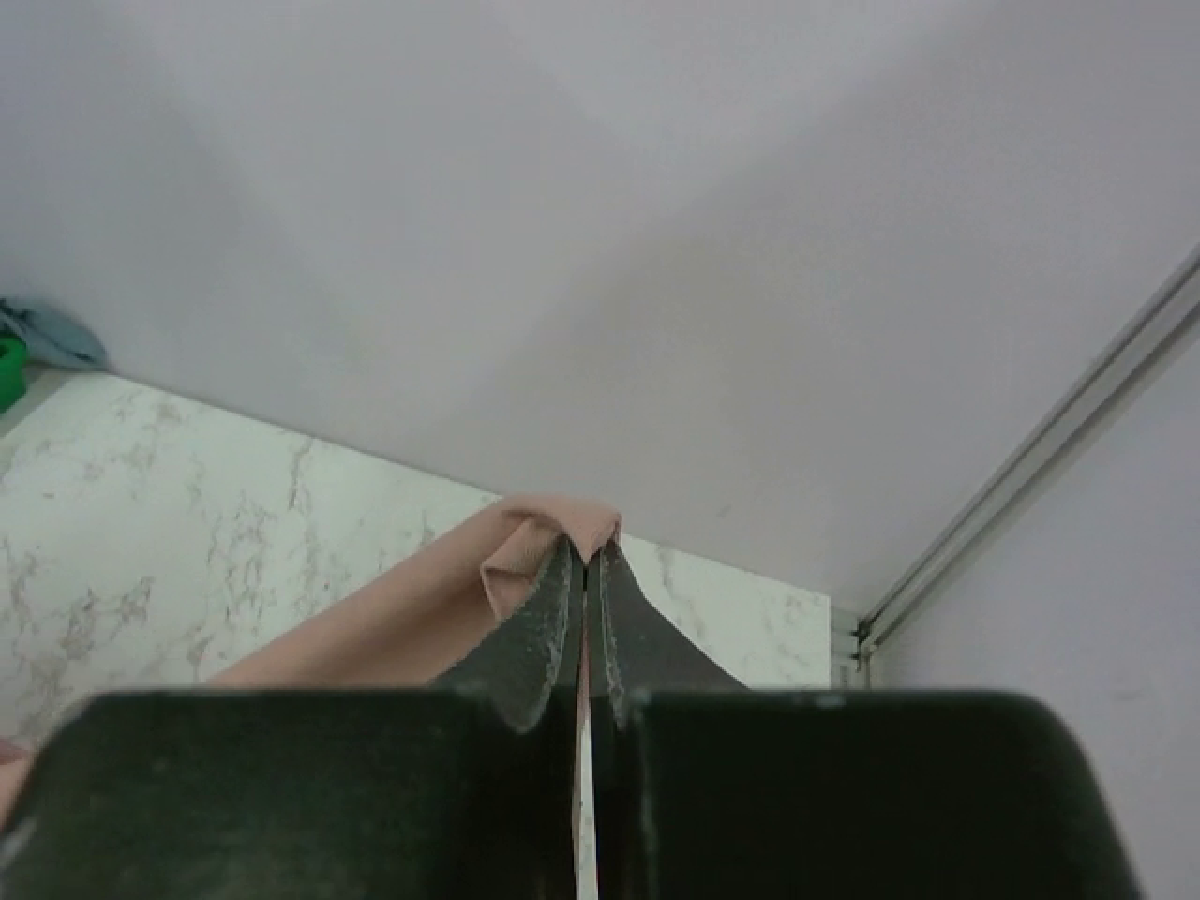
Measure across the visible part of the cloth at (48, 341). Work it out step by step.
Actual size ≈ 5.8 cm
Edge pixels: (39, 360), (63, 313)
Size in the image = √((63 − 39)² + (360 − 313)²) = 53 px
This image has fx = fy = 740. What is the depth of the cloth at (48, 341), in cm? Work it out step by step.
Depth = focal length × actual size ÷ size in the image = 740 × 5.8 ÷ 53 = 81.0 cm
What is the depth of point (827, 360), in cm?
61.9
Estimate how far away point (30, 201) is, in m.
0.695
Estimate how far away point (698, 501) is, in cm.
77.3
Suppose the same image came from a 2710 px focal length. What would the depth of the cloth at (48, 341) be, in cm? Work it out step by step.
Depth = focal length × actual size ÷ size in the image = 2710 × 5.8 ÷ 53 = 296.6 cm
